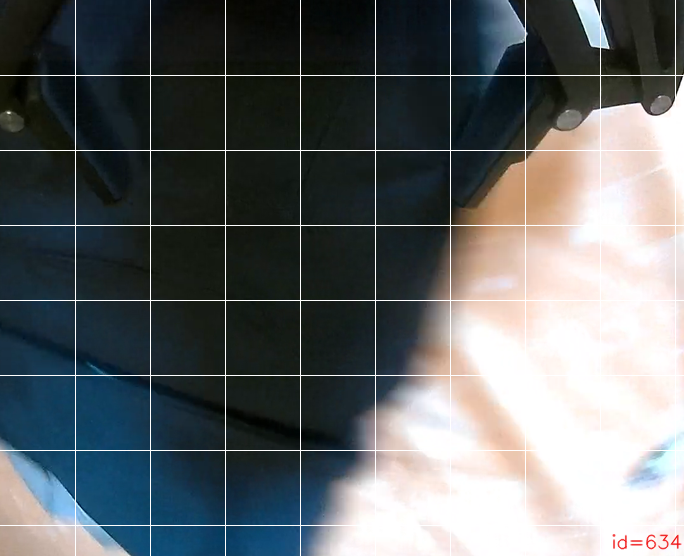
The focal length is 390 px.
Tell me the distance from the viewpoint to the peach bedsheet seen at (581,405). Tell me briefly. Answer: Roughly 137 mm.
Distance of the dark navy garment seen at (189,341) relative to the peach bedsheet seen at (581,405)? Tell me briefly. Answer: My estimate is 168 mm.
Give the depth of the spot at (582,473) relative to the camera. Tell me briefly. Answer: Its depth is about 152 mm.
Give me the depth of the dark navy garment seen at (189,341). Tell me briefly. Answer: About 147 mm.
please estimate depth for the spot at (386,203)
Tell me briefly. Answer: Somewhere near 115 mm.
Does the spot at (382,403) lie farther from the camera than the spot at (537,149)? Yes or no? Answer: yes
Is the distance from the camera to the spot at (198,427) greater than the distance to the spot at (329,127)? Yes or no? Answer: yes
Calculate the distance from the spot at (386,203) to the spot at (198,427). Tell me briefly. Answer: Looks like 128 mm.
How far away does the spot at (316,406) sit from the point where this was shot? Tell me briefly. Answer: I'd estimate 154 mm.
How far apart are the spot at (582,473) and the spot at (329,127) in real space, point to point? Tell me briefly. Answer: Estimated: 195 mm.
